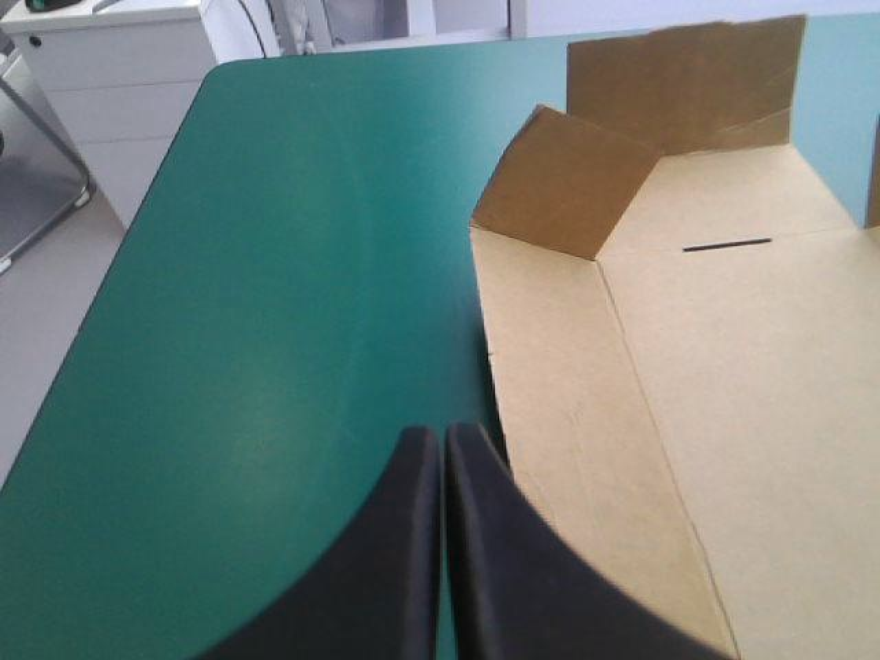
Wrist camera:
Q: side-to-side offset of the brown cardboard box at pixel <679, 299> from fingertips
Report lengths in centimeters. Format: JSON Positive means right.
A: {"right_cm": 14.8}
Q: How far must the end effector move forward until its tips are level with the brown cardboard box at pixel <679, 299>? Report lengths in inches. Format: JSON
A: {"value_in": 11.1}
